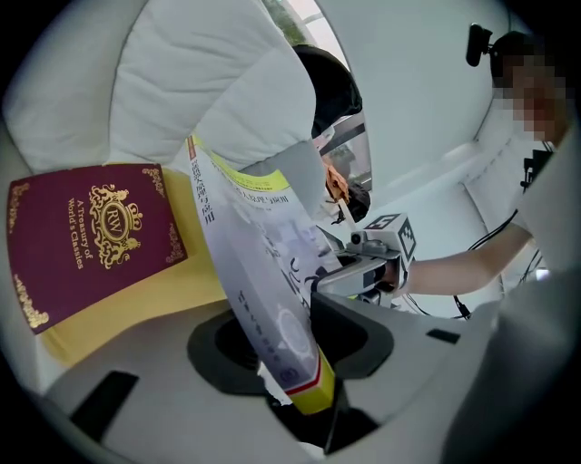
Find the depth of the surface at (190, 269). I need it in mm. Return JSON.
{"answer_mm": 205}
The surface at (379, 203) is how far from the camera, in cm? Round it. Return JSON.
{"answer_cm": 137}
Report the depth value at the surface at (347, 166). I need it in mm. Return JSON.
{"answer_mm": 1104}
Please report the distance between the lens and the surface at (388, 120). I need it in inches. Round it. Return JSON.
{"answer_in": 24}
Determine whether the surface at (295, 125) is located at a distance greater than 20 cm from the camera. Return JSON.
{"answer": true}
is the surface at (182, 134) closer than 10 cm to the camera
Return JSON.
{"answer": false}
